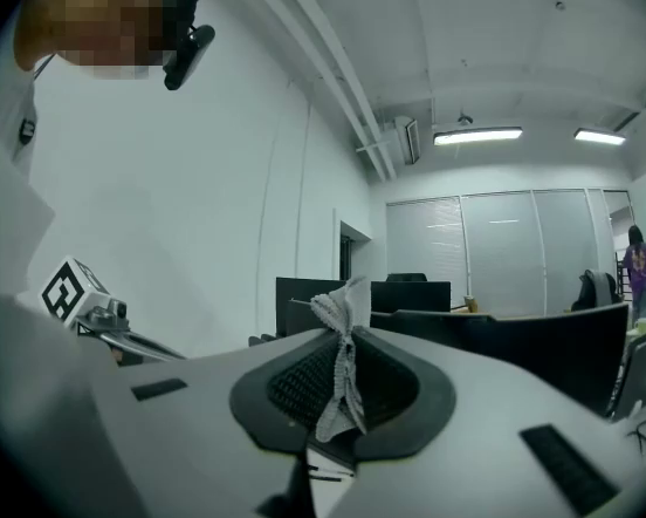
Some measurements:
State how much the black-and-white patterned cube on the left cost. Can't tell from the photo
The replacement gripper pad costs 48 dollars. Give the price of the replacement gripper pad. 48 dollars
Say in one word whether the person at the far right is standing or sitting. Standing
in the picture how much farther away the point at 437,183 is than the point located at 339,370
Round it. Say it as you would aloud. two hundred twenty-one centimetres
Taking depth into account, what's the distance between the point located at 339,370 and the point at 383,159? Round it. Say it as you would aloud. two hundred ninety-seven centimetres
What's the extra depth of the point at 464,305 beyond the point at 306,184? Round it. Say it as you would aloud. fifty-three centimetres
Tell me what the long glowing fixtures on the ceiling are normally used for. Lighting the room
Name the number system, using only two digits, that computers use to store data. Binary
